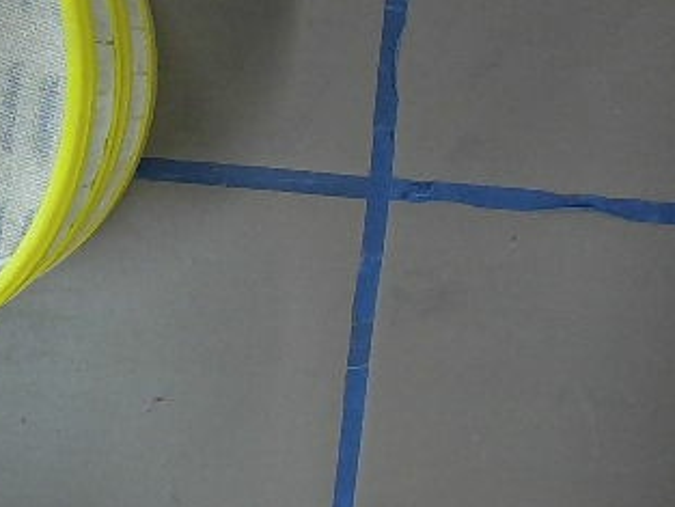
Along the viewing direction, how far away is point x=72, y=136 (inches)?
About 12.9 inches

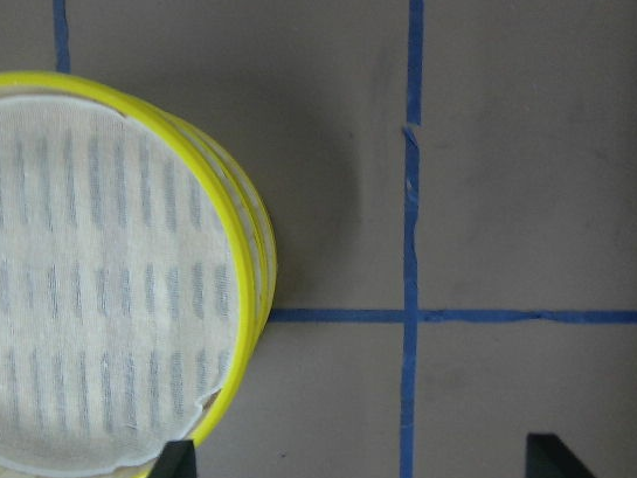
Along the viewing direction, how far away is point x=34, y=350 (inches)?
About 12.2 inches

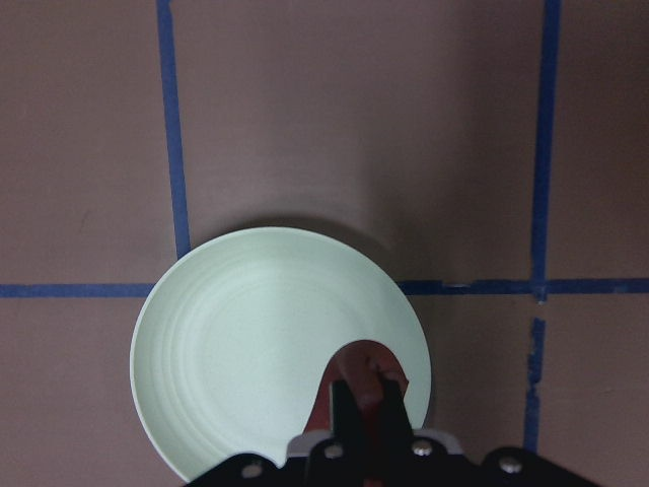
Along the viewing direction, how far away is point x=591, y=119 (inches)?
About 11.5 inches

